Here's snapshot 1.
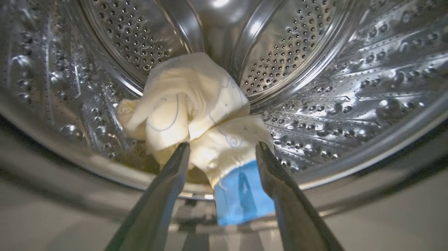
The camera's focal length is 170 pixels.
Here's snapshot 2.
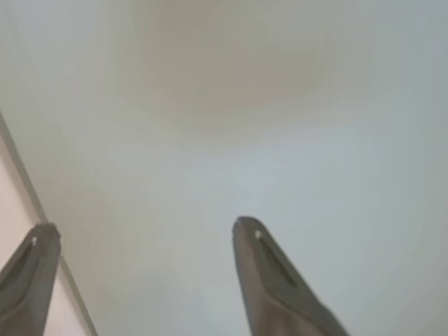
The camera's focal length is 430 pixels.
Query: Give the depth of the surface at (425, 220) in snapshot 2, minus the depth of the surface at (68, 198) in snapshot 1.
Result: 20.9 centimetres
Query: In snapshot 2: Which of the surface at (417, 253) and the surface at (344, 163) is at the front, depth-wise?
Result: the surface at (344, 163)
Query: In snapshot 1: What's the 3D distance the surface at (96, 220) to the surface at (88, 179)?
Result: 3.7 centimetres
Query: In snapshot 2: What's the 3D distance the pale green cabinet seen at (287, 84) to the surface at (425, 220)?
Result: 15.4 centimetres
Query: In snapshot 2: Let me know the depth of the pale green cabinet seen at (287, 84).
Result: 24.8 centimetres
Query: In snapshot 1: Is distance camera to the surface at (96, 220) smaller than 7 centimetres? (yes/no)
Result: no
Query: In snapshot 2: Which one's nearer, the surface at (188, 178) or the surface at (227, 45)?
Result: the surface at (227, 45)
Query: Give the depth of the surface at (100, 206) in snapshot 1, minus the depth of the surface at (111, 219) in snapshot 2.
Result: -16.8 centimetres
